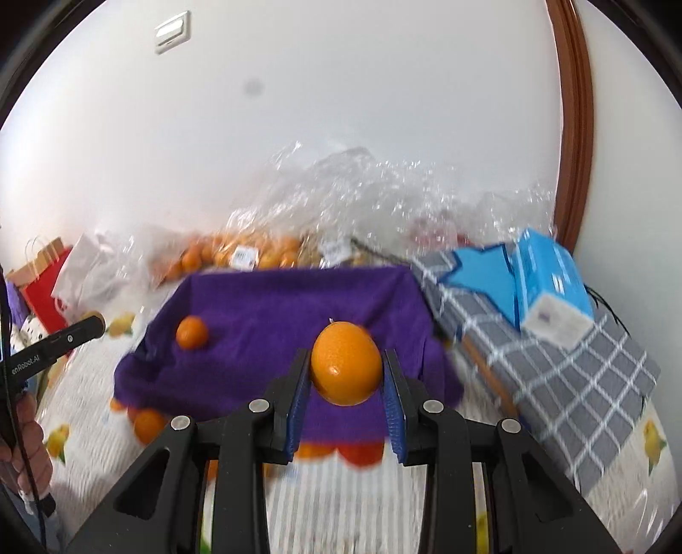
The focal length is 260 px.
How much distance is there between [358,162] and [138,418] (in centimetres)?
47.5

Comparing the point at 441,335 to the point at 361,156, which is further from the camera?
the point at 361,156

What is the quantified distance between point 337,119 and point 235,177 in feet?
0.718

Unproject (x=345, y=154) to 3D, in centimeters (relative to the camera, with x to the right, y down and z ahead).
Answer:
(-0.2, -23.5, 41.4)

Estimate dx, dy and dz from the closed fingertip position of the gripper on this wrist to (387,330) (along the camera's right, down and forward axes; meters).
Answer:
(0.044, 0.008, 0.154)

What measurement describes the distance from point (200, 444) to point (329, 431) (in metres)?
0.140

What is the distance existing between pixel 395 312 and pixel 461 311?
80 millimetres

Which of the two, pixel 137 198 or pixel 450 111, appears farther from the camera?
pixel 137 198

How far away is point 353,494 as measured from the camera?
6.13 inches

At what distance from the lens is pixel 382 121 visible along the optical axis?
381 mm

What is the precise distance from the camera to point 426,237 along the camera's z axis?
39.5 centimetres

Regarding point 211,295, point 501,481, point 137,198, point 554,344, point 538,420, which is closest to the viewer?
point 501,481

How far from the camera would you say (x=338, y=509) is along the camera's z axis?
145mm

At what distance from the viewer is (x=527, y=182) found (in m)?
0.412

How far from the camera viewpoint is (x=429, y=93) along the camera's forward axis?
1.125 ft

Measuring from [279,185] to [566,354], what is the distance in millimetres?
504

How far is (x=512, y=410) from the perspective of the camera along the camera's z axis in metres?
0.174

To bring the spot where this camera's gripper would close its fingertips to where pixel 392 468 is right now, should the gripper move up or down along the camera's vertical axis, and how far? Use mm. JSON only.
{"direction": "down", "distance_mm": 105}

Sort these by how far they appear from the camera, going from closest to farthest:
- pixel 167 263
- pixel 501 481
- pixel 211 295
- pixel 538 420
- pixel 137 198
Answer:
1. pixel 501 481
2. pixel 538 420
3. pixel 211 295
4. pixel 167 263
5. pixel 137 198

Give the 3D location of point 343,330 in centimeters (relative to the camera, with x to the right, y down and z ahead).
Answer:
(-0.1, 1.8, 11.6)

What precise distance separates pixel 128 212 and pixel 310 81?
525mm

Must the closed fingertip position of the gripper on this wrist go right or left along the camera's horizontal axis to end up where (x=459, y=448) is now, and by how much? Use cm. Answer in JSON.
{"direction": "right", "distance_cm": 3.0}

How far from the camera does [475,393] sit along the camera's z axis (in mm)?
216

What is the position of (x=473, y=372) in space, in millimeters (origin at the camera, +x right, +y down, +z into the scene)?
(128, 83, 233)

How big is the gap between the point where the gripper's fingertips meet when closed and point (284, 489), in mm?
134

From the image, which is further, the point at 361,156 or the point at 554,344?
the point at 361,156

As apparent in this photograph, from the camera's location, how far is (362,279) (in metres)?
0.337
